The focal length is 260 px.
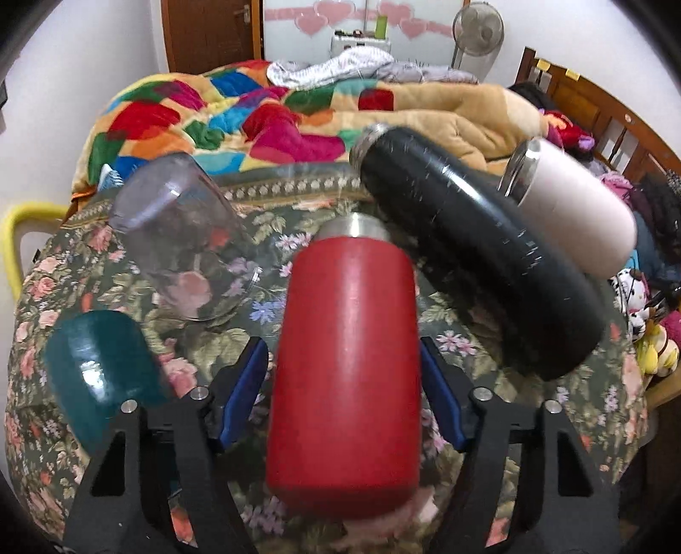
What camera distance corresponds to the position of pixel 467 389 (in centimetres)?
7.6

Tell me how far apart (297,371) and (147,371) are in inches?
3.04

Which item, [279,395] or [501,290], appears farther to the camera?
[501,290]

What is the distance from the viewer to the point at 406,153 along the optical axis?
0.145 metres

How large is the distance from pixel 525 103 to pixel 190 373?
756 millimetres

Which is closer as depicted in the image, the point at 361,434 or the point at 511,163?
the point at 361,434

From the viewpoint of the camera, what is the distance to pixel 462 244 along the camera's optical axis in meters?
0.131

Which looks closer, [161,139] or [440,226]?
[440,226]

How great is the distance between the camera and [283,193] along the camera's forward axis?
0.984 ft

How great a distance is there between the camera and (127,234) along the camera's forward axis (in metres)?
0.089

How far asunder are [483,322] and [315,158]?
0.338m

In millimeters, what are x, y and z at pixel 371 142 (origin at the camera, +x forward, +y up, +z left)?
(157, 87, -20)

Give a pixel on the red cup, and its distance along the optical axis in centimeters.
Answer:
(347,367), 7.7 centimeters

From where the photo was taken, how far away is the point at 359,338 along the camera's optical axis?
8.2cm

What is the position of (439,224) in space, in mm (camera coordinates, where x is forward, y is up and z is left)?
(139, 28, -55)

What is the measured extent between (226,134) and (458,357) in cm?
57.4

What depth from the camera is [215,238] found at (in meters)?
0.123

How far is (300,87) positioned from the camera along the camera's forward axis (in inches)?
22.00
